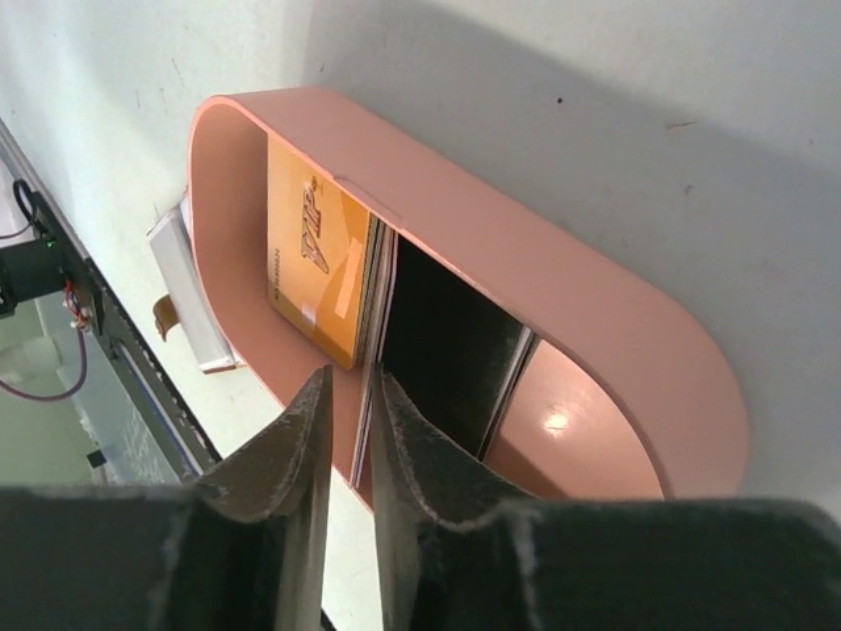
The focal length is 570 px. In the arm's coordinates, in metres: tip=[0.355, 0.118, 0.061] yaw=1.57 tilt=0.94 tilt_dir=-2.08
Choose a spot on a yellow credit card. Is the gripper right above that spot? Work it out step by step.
Yellow credit card: at (318, 222)
Where the gripper would land: (437, 339)
Offset right in the image ≈ -0.046 m
Offset up in the image ≈ 0.026 m
Image right, in the arm's axes = (cos(yaw), sin(yaw)) = (cos(1.57), sin(1.57)) = (0.001, 1.000)
Image up, in the arm's axes = (-sin(yaw), cos(yaw)) = (-1.000, 0.001)
Move = offset right · image right + offset up · image up = -0.046 · (0.001, 1.000) + 0.026 · (-1.000, 0.001) = (-0.026, -0.046) m
Goal = tip + move = (0.355, 0.118) + (-0.026, -0.046) = (0.329, 0.072) m
Distance to move = √((-0.026)² + (-0.046)²) = 0.053 m
Lined up (within 0.02 m)? 0.053 ≥ 0.02, so no
